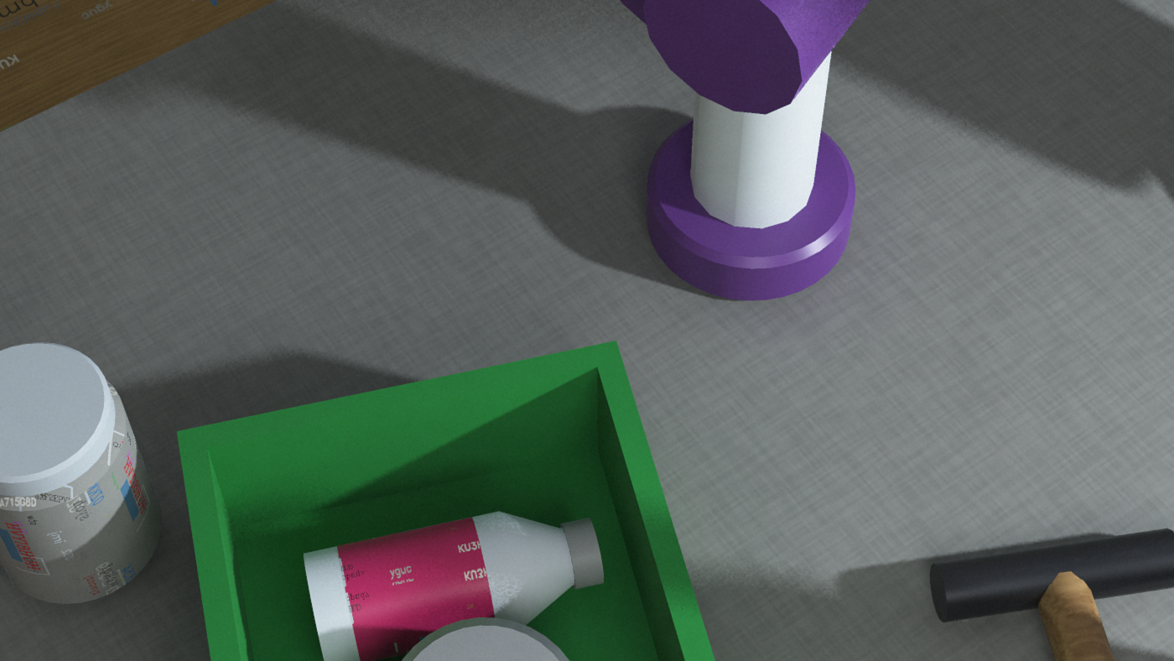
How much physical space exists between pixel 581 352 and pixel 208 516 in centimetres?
18.0

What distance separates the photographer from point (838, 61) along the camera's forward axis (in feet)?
3.603

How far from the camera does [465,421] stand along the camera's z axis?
903 millimetres

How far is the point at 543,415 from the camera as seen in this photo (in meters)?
0.915

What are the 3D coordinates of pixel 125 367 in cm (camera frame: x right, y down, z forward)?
(-22.9, 1.9, 98.5)

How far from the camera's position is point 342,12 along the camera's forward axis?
112.3cm

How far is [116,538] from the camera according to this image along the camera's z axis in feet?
2.887

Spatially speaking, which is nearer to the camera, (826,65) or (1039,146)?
(826,65)

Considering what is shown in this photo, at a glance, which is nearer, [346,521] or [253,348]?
[346,521]

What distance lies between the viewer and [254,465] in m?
0.890

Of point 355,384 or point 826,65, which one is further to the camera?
point 355,384

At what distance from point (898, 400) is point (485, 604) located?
0.240 metres

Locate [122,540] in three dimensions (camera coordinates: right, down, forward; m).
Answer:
(-0.207, 0.094, 0.885)

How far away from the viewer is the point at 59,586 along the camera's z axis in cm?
89.0

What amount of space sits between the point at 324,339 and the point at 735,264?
20.9 centimetres

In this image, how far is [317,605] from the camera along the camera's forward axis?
33.44 inches

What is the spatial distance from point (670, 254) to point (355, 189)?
17.5cm

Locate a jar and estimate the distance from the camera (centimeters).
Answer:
(70, 479), 83.2 centimeters
